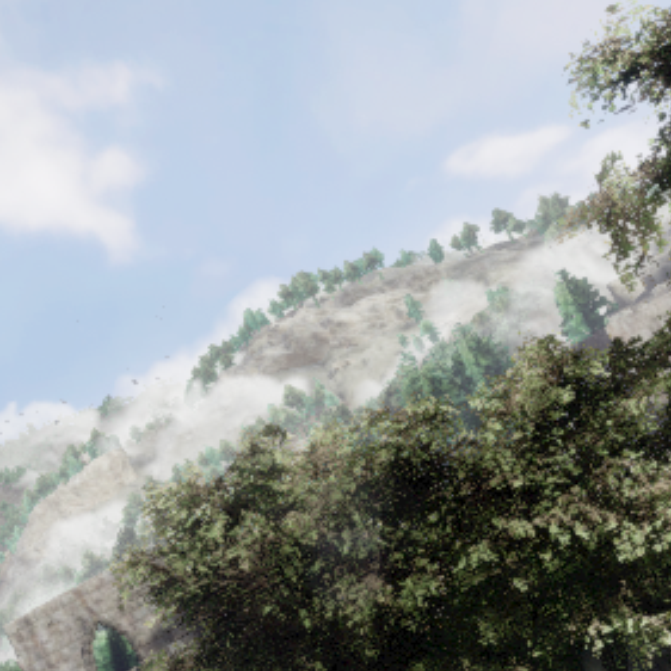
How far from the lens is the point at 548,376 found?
496 inches

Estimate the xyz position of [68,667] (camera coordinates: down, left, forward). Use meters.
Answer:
(11.63, 9.30, 24.13)

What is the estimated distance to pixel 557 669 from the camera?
1131 centimetres

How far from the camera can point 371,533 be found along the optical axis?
11508mm

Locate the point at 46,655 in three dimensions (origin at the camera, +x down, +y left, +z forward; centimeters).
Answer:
(1125, 1009, 2419)

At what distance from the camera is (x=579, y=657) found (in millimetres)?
11032

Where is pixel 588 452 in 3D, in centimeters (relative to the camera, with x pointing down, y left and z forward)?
(202, -394, 1273)

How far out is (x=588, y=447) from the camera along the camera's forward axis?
477 inches

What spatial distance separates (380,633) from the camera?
478 inches

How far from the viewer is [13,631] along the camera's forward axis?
24308mm

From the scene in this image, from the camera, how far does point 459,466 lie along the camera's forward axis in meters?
12.5

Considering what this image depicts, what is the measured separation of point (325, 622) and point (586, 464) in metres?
4.92

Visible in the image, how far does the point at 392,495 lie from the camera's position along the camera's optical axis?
44.1 ft
